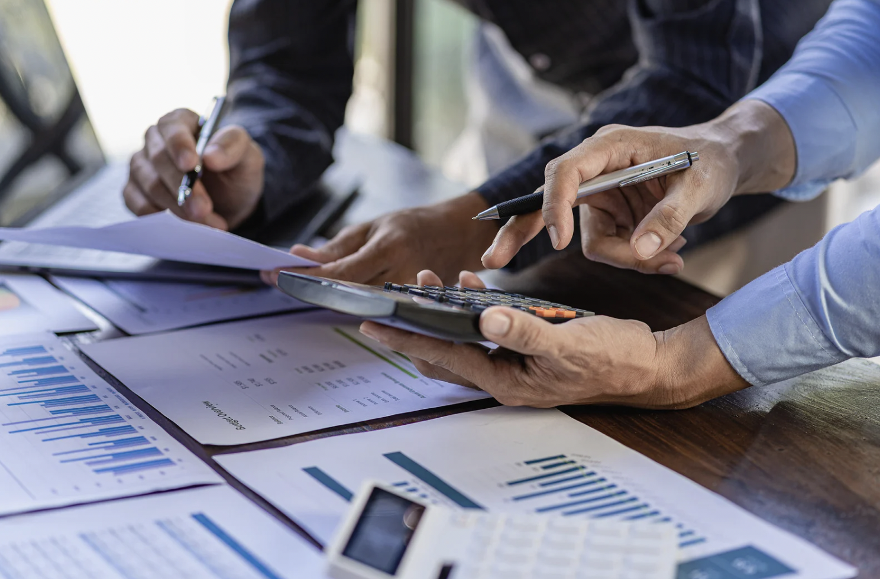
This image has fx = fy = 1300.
The distance separating the black pen at (x=596, y=185) and the black calculator at (x=421, y=306) is roughly 17.4 cm.
The distance separating pixel (x=140, y=484) and the financial document at (x=273, y=378) is roughly 14.3 cm.
The distance separating pixel (x=705, y=64) and pixel (x=245, y=381) is roughly 49.4 cm.
From the lens, the black pen at (x=596, y=185) is about 78.0 cm away.
